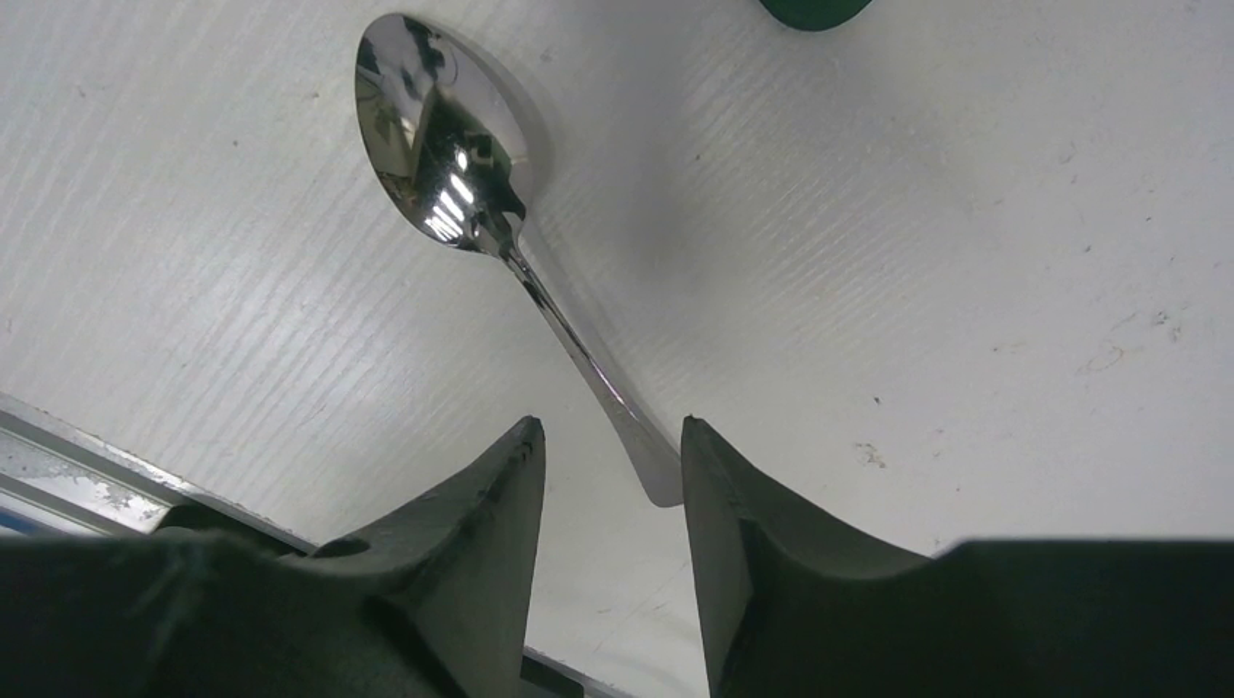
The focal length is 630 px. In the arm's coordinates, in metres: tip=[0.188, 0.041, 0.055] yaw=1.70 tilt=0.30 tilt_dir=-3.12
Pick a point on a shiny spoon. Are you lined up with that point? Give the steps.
Shiny spoon: at (443, 134)
Going straight down, the gripper lands at: (608, 331)
Offset right in the picture ≈ -0.039 m
Offset up in the picture ≈ 0.059 m
Picture right, in the arm's axes = (cos(yaw), sin(yaw)) = (cos(1.70), sin(1.70)) = (-0.129, 0.992)
Picture up, in the arm's axes = (-sin(yaw), cos(yaw)) = (-0.992, -0.129)
Move = offset right × picture right + offset up × picture up = -0.039 × (-0.129, 0.992) + 0.059 × (-0.992, -0.129) = (-0.053, -0.046) m
Goal = tip + move = (0.188, 0.041) + (-0.053, -0.046) = (0.135, -0.005) m
Length of the move = √((-0.053)² + (-0.046)²) = 0.070 m
Lined up (within 0.02 m)? 0.070 ≥ 0.02, so no
